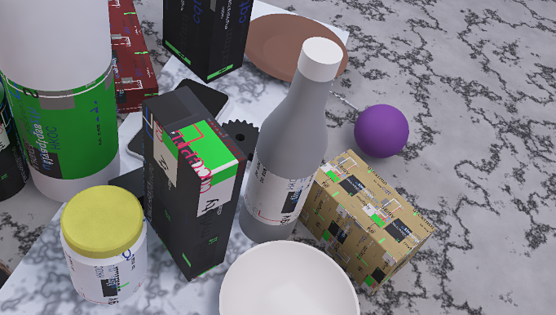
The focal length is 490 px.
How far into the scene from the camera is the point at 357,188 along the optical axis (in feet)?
1.60

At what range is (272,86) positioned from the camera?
26.16 inches

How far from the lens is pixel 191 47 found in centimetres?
62.6

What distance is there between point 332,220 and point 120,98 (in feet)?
0.91

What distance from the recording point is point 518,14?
934 mm

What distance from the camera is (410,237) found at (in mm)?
461

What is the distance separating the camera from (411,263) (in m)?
0.53

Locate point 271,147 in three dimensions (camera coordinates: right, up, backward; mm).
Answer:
(-6, 8, -405)

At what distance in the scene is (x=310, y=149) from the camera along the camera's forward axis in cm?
40.1

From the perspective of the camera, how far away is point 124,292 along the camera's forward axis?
426 mm

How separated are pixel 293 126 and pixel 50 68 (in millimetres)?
188

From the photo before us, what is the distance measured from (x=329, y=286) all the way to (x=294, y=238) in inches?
2.64

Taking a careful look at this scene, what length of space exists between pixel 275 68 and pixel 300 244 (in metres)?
0.29

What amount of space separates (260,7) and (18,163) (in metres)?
0.45

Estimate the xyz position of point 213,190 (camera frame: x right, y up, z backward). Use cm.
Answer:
(-4.8, -2.5, -36.4)

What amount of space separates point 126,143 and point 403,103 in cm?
38.5

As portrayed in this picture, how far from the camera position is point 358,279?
1.641ft

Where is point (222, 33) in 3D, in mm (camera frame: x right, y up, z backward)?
(-67, 150, -596)
